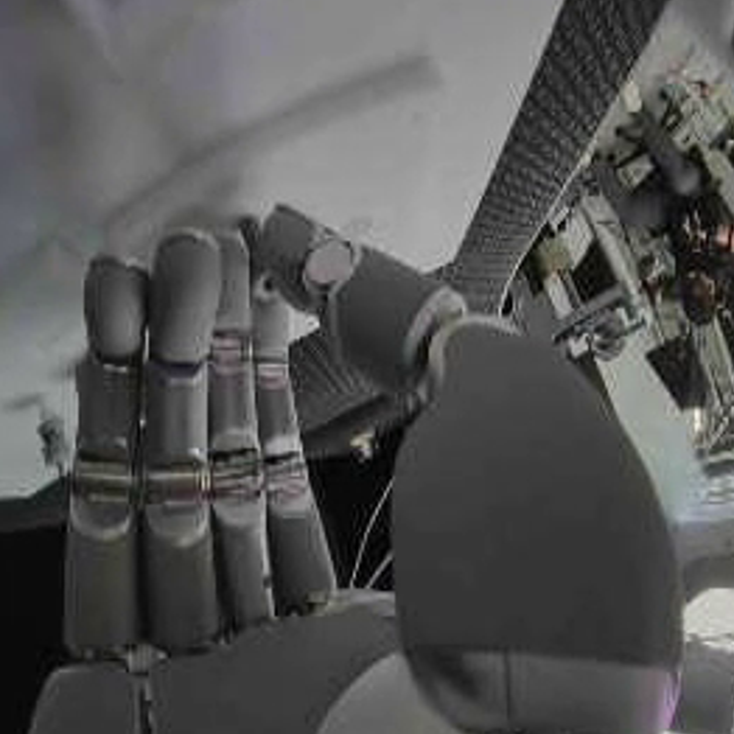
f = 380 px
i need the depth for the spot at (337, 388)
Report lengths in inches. Around 17.8 in.
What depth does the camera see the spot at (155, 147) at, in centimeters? Around 8.3 cm.
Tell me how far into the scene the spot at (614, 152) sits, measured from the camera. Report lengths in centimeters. Around 199.7 cm.
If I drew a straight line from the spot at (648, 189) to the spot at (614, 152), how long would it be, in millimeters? Around 305 mm.
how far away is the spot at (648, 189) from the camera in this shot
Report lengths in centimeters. Around 183.9 cm.
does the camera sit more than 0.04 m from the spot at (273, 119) Yes.
